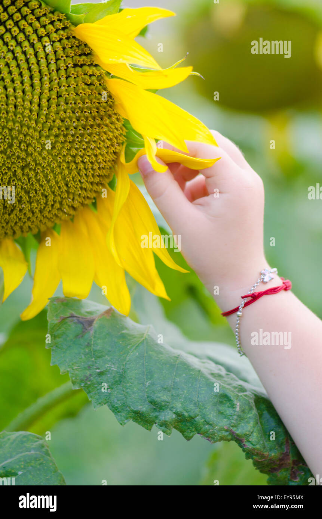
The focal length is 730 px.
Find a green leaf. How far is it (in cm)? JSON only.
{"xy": [168, 387], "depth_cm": 48.7}
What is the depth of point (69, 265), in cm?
51.8
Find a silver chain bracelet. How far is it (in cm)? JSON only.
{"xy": [239, 312], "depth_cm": 48.3}
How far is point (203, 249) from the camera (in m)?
0.479
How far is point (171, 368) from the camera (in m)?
0.496
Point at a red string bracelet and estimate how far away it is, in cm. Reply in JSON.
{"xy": [260, 294], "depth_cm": 48.2}
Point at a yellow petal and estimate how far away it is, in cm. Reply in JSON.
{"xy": [118, 203], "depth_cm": 48.5}
